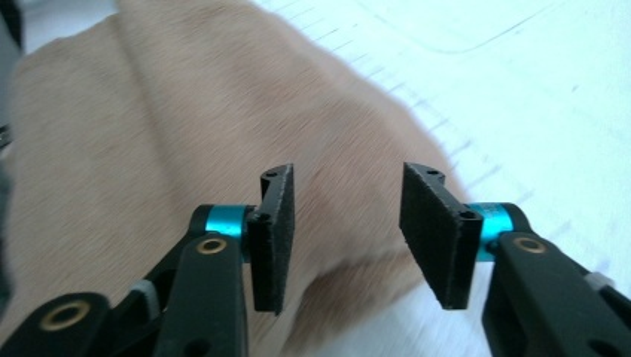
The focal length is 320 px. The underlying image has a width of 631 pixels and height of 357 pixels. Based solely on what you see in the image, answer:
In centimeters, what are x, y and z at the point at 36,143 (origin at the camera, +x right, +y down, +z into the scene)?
(-20.1, -2.6, 23.2)

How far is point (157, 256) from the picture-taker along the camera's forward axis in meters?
0.167

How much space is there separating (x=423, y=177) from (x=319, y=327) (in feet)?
0.235

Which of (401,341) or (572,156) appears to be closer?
(401,341)

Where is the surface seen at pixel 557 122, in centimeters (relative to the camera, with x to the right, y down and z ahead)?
(13.2, -3.1, 17.4)

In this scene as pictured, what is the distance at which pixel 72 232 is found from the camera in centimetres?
18.5

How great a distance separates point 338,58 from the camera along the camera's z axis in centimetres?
22.3

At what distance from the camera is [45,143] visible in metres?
0.230

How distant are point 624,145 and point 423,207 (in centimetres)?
14.5

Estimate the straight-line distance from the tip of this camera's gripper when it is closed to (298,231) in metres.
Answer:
0.043

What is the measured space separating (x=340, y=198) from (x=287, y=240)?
0.068m

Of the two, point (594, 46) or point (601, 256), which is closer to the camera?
point (601, 256)

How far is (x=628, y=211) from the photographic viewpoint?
145 mm

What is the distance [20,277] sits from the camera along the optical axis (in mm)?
175

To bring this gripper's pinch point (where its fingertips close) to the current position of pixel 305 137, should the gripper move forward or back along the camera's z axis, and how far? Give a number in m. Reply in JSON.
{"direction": "forward", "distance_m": 0.064}

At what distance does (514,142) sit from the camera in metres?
0.172

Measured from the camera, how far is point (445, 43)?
21.2 cm

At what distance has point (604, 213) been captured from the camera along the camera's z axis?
0.146 m

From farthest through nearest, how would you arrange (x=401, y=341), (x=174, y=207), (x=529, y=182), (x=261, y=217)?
(x=174, y=207) > (x=529, y=182) > (x=401, y=341) > (x=261, y=217)

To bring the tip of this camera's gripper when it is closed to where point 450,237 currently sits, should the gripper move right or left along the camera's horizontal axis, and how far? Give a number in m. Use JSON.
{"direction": "right", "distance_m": 0.023}

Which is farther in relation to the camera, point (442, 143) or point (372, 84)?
point (372, 84)

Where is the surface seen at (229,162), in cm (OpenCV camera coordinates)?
(-4.7, -0.9, 18.2)

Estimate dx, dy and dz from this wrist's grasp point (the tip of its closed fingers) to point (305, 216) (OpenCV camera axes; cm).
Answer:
(-1.3, 0.9, 4.1)

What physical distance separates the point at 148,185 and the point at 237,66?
9.8 cm

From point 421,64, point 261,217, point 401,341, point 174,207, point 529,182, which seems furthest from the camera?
point 421,64

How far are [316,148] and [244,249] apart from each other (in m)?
0.101

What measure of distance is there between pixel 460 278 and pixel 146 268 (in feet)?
0.496
